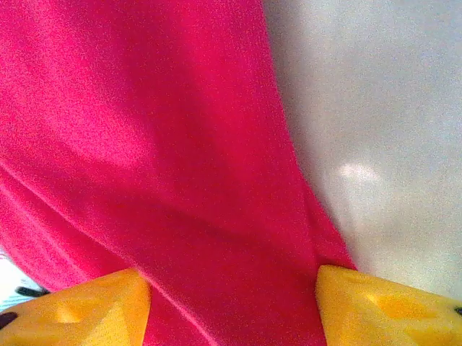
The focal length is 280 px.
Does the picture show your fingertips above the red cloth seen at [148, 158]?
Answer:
No.
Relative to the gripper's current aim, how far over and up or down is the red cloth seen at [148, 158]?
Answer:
I'd say 27 mm left and 37 mm up.
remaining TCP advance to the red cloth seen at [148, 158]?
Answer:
That'd be 15 mm.
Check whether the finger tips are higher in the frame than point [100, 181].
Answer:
No.
